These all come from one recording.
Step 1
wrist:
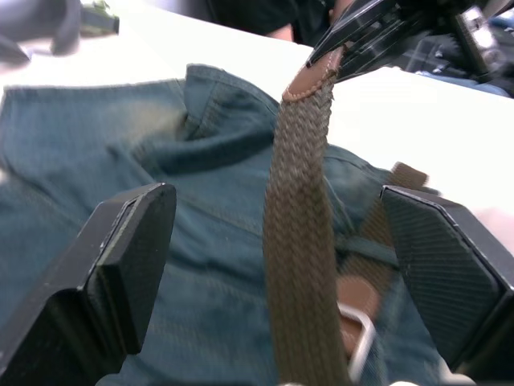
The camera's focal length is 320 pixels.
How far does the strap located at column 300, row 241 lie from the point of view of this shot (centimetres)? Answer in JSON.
{"value_cm": 12.0}
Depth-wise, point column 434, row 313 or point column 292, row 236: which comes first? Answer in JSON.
{"value": "point column 434, row 313"}
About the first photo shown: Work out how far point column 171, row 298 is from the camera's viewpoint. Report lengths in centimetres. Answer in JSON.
{"value_cm": 20.4}
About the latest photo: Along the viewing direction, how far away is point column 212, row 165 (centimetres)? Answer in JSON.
{"value_cm": 31.1}
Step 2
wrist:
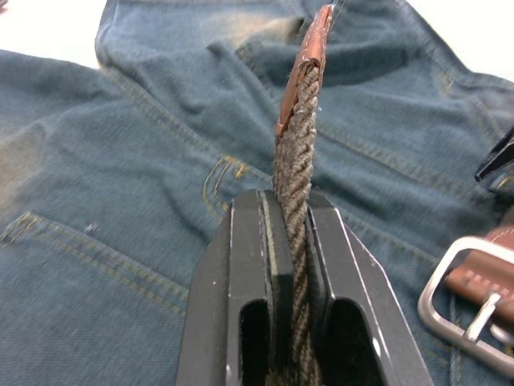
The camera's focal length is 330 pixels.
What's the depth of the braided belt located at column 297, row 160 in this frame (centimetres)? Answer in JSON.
{"value_cm": 7.2}
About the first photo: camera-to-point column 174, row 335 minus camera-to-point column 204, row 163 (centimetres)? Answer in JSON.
{"value_cm": -12.3}
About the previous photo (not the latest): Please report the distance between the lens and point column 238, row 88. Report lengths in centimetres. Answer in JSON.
{"value_cm": 36.3}
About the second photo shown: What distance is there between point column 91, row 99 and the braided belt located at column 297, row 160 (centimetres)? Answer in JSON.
{"value_cm": 22.7}
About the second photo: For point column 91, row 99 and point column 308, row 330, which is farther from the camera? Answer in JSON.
{"value": "point column 91, row 99"}
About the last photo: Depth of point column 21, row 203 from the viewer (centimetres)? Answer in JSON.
{"value_cm": 17.9}
